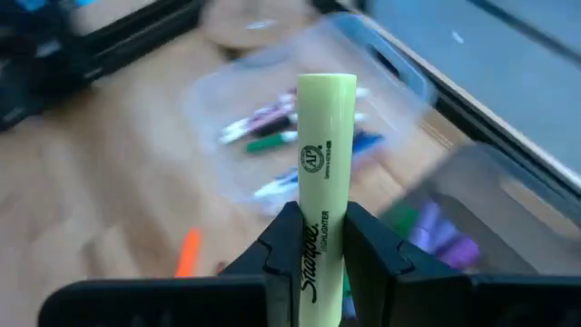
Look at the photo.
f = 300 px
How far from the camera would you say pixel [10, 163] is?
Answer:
around 36.6 cm
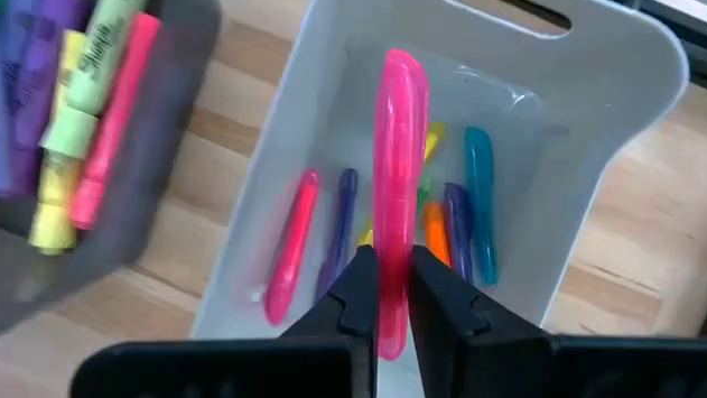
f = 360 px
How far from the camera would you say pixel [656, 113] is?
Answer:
around 13.4 cm
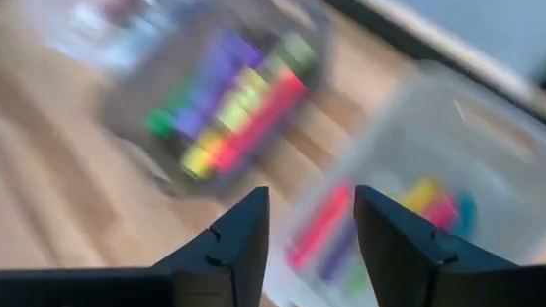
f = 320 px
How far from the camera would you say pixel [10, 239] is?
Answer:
around 35.8 cm
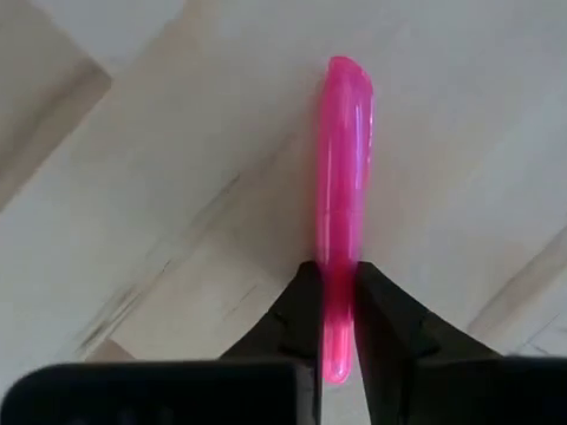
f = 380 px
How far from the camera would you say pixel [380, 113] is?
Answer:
around 7.7 cm
